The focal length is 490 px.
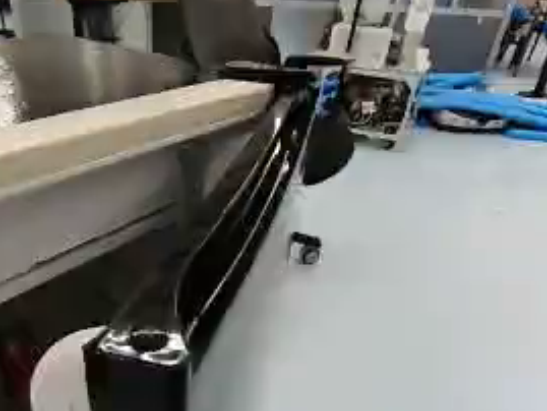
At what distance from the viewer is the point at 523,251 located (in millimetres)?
2168

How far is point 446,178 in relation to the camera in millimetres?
2893

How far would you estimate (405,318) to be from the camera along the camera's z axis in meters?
1.589

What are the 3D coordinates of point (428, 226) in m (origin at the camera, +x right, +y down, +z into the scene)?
(0.662, 0.112, 2.288)

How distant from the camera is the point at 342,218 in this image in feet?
7.370

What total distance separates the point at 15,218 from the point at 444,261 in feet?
6.002

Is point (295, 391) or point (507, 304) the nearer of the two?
point (295, 391)

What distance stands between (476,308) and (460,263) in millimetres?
316

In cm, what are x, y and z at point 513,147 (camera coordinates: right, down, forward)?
(152.8, -32.6, 361.3)

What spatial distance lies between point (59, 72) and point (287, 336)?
3.483 ft

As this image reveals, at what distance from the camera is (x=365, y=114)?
3405 millimetres

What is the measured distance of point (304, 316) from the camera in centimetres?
151.7

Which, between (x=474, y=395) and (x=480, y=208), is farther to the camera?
(x=480, y=208)

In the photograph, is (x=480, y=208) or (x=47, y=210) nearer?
(x=47, y=210)

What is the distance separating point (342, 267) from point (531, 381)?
0.702 meters

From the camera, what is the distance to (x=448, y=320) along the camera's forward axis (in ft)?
5.292

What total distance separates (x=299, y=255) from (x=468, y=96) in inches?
99.19

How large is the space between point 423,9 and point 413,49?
21.8cm

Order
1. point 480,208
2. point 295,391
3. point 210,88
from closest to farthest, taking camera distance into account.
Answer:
point 210,88 → point 295,391 → point 480,208

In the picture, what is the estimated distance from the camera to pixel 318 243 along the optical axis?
1.866 metres

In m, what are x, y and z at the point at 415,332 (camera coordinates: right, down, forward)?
(0.435, 0.392, 1.522)

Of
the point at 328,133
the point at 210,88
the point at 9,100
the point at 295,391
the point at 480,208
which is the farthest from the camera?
the point at 480,208

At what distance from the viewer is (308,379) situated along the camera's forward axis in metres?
1.250
